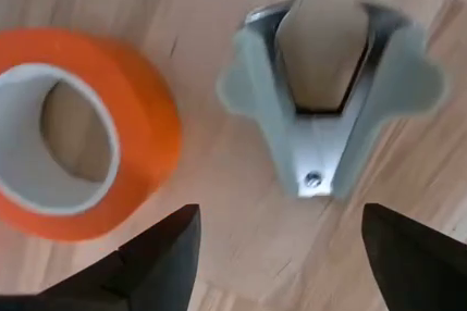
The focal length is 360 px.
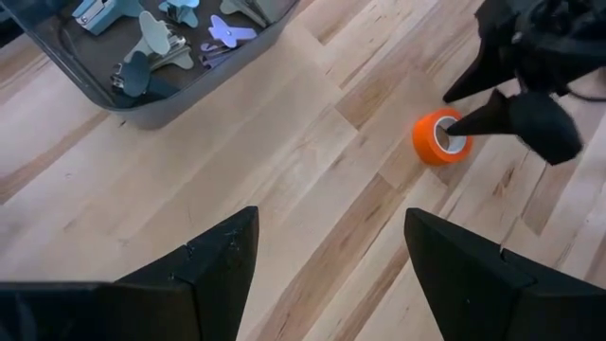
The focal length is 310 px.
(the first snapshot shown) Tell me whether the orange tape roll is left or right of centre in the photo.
left
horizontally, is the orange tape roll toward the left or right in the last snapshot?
right
